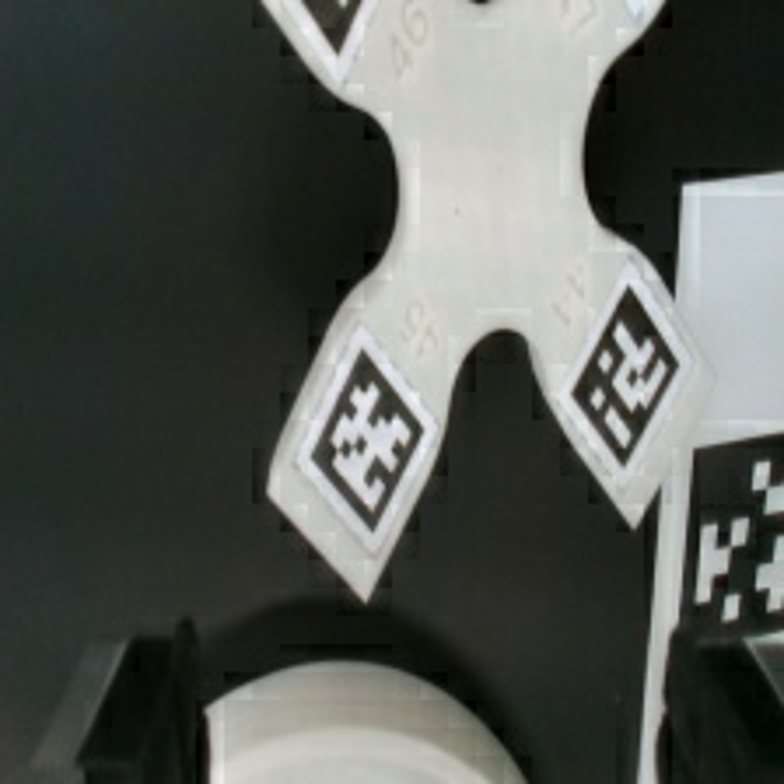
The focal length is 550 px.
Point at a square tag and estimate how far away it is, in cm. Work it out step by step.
Pixel: (369, 435)
Edges: (315, 414), (419, 464)
Size in pixels = sqrt((419 - 315)^2 + (464 - 414)^2) = 115 px
Physical size ≈ 2.6 cm
Distance from the camera = focal length * physical size / size in pixels = 550 * 2.6 / 115 = 12.4 cm
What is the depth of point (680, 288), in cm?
18.0
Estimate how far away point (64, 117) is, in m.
0.15
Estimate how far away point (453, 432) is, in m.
0.18
